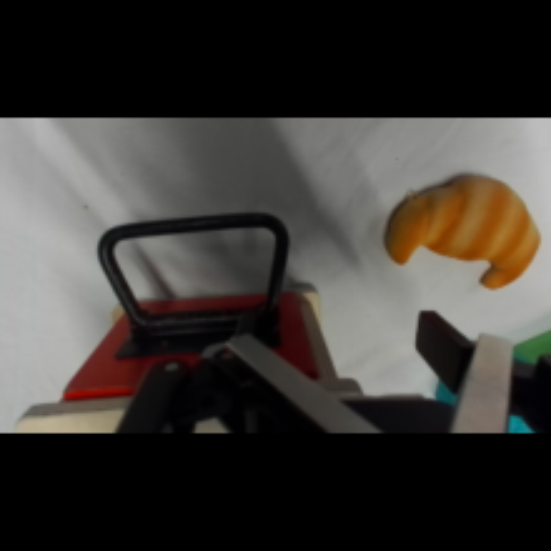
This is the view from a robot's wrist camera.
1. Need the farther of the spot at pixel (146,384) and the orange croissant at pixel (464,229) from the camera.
The orange croissant at pixel (464,229)
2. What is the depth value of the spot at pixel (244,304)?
21.0 cm
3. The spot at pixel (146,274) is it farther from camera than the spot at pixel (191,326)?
Yes
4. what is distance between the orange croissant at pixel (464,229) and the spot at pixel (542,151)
8.1 cm
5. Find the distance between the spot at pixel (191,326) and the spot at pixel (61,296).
11.6 cm
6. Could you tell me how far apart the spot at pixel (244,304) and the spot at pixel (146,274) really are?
7.6 cm
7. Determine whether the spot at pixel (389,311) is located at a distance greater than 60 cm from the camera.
No
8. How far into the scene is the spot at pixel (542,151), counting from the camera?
21.0 cm
